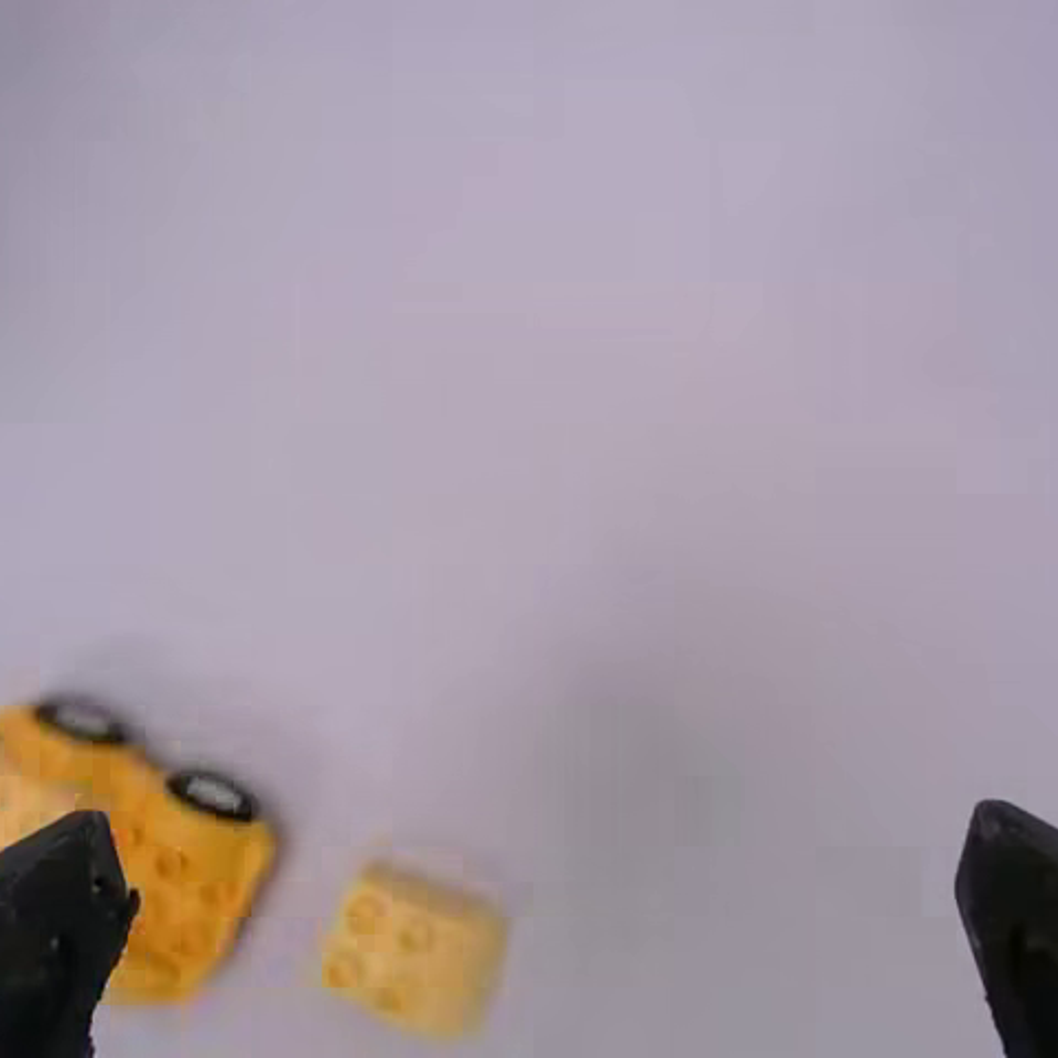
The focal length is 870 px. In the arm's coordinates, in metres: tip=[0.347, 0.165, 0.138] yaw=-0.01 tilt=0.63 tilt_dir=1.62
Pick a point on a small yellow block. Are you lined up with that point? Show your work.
Small yellow block: at (413, 948)
Going straight down, the gripper lands at: (570, 754)
Error right in the picture ≈ -0.044 m
Error up in the picture ≈ -0.051 m
Picture right, in the arm's axes = (cos(yaw), sin(yaw)) = (cos(-0.01), sin(-0.01)) = (1.000, -0.010)
Picture up, in the arm's axes = (-sin(yaw), cos(yaw)) = (0.010, 1.000)
Move = error right × picture right + error up × picture up = -0.044 × (1.000, -0.010) + (-0.051) × (0.010, 1.000) = (-0.045, -0.051) m
Target = tip + move = (0.347, 0.165) + (-0.045, -0.051) = (0.302, 0.114) m
Distance to move = √((-0.045)² + (-0.051)²) = 0.068 m
Lined up (within 0.02 m)? 0.068 ≥ 0.02, so no
